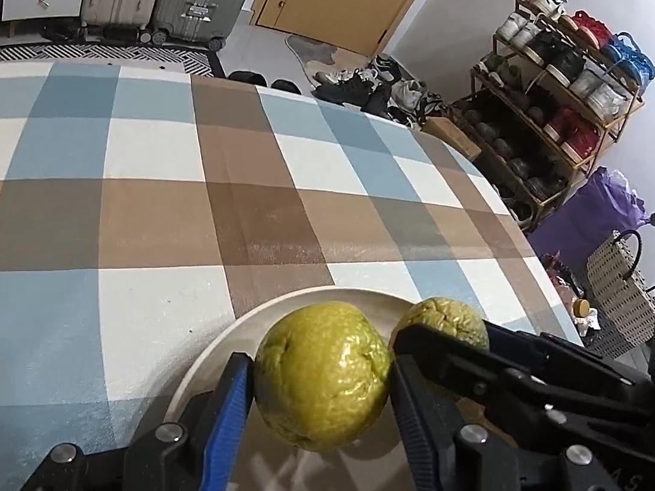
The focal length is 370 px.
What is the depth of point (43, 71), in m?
0.205
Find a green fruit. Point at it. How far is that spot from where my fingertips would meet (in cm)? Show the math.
Where the fingertips would meet: pixel (320, 363), depth ≈ 13.1 cm
Green fruit: pixel (323, 362), depth ≈ 10.3 cm
Forward = object depth - fingertip depth = 10.3 - 13.1 = -2.8 cm
Right of the fingertips ≈ 0.1 cm
Down from the fingertips ≈ -0.7 cm
Straight-line distance = √(forward² + right² + down²) = √((-2.8)² + 0.1² + (-0.7)²) = 2.9 cm
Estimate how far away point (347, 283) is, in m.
0.219
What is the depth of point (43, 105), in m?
0.188
